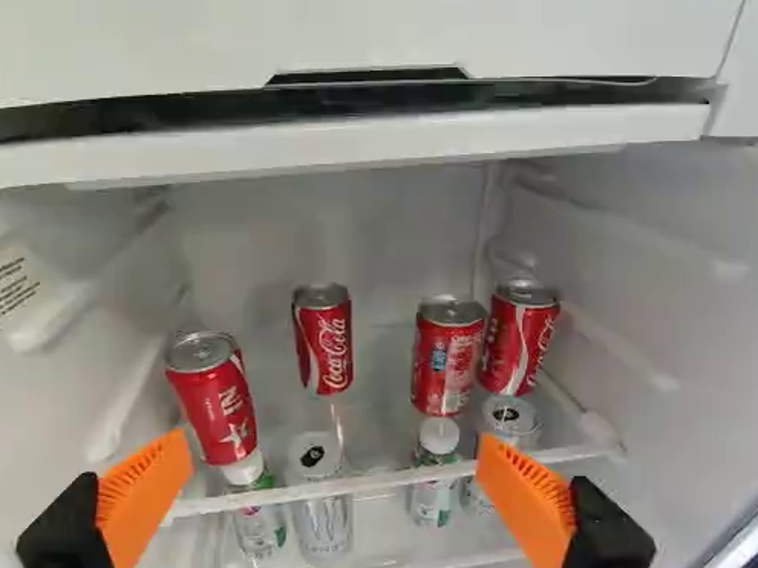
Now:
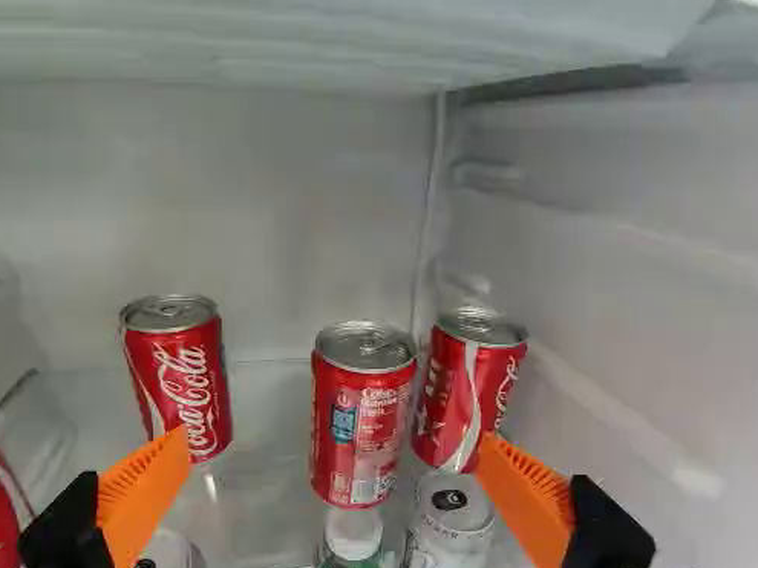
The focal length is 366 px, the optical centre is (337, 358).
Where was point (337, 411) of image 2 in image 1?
[435, 351]
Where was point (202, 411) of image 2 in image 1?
[341, 358]
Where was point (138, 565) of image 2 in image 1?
[313, 449]
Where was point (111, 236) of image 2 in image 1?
[254, 243]
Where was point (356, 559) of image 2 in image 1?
[441, 453]
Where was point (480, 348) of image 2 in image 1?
[526, 308]
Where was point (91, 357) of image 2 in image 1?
[238, 330]
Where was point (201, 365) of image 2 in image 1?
[342, 328]
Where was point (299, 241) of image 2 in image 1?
[384, 234]
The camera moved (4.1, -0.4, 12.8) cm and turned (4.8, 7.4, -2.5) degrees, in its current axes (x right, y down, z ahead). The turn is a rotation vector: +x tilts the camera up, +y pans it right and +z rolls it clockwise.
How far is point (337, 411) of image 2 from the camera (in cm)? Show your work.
Match in image 1: (435, 351)
Lens distortion: small
Corrected for the turn = (435, 351) rotated by (-4.8, -7.4, 2.5) degrees = (385, 385)
Parallax in x = 385 - 337 = 48 px
Pixels from centre = 385 - 337 = 48 px
Depth = (focal length * move right - pixels from centre * move ahead) / parallax = (366 * 4.1 - 48 * 12.8) / 48 = (1500.6 - 614.4) / 48 = 886.2 / 48 = 18.5 cm
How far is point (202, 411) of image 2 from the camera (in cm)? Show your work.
Match in image 1: (341, 358)
Lens distortion: small
Corrected for the turn = (341, 358) rotated by (-4.8, -7.4, 2.5) degrees = (293, 388)
Parallax in x = 293 - 202 = 91 px
Pixels from centre = 293 - 337 = -44 px
Depth = (focal length * move right - pixels from centre * move ahead) / parallax = (366 * 4.1 - (-44) * 12.8) / 91 = (1500.6 - (-563.2)) / 91 = 2063.8 / 91 = 22.7 cm
